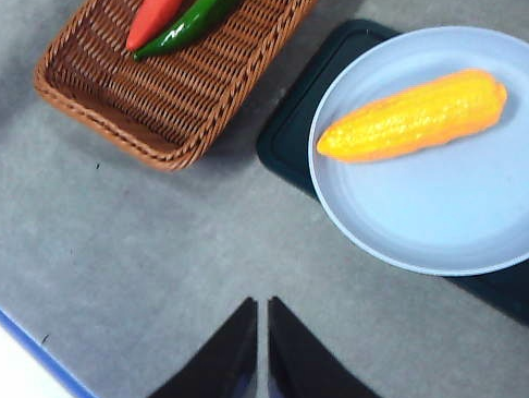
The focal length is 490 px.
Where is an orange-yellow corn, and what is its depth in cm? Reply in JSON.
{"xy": [413, 116], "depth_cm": 35.2}
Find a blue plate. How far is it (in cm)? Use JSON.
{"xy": [468, 210], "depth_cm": 36.2}
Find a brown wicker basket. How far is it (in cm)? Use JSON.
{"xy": [175, 85], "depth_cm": 46.4}
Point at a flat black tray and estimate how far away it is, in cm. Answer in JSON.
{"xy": [524, 292], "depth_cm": 33.9}
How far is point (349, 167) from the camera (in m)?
0.39
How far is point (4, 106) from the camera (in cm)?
52.2
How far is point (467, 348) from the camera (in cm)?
33.7
